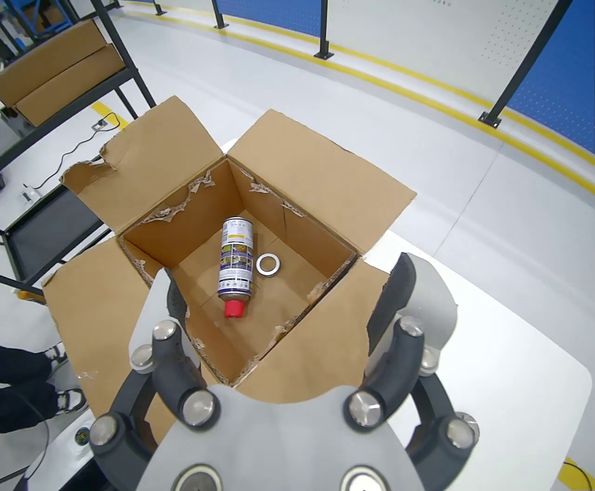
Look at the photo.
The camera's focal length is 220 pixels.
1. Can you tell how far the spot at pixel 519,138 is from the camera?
roughly 134.3 centimetres
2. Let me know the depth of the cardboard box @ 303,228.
roughly 38.4 centimetres
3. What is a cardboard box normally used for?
Storing or shipping things
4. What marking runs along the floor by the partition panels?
Long yellow stripes run along the floor beside the panels.
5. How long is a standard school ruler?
A standard school ruler is about 30 centimetres long.
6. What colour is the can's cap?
The can's cap is red.
